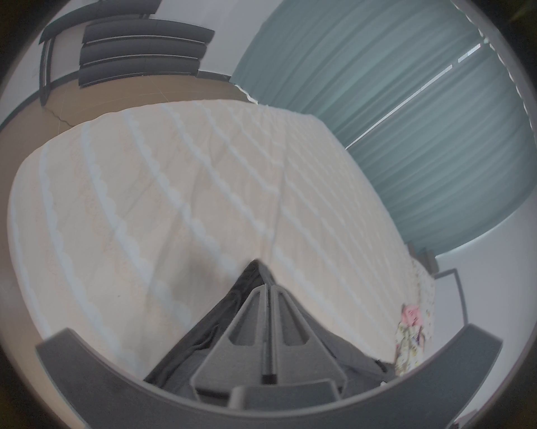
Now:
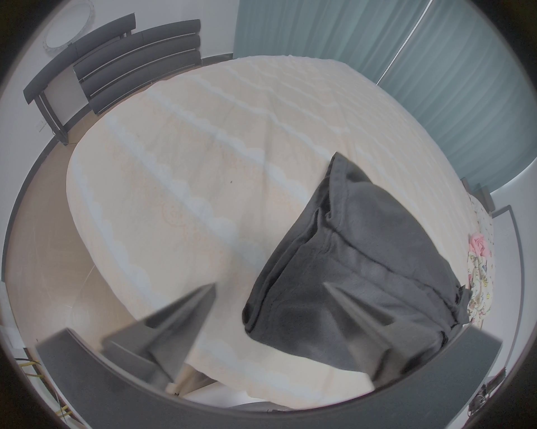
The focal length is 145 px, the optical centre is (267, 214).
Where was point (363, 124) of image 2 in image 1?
[302, 212]
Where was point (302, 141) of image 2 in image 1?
[208, 249]
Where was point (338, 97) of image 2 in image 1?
[290, 172]
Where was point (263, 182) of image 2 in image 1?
[147, 302]
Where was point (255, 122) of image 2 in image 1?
[163, 215]
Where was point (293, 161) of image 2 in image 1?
[186, 279]
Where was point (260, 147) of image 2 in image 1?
[155, 257]
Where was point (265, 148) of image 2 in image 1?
[160, 259]
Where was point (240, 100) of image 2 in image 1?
[163, 173]
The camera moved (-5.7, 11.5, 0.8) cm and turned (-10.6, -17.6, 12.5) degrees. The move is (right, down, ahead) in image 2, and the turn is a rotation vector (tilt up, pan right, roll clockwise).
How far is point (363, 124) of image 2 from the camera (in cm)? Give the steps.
In image 1: (302, 212)
Lens distortion: too large to triangulate
Depth ≈ 24.8 cm
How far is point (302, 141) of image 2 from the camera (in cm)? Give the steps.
In image 1: (208, 249)
Lens distortion: too large to triangulate
Depth ≈ 17.8 cm
